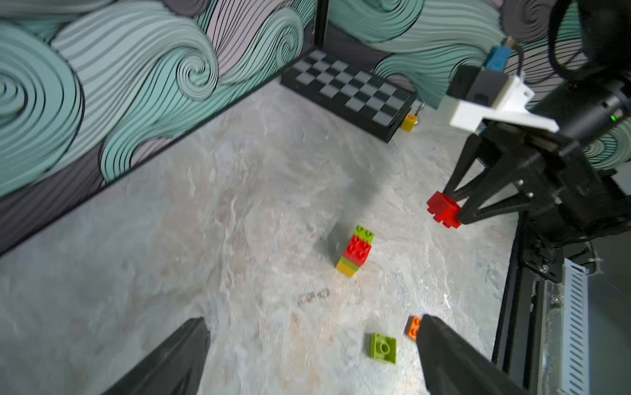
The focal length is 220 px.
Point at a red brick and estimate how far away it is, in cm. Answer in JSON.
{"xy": [440, 205], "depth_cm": 27.8}
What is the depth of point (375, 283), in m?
0.387
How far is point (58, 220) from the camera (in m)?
0.395
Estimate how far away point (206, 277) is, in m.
0.366
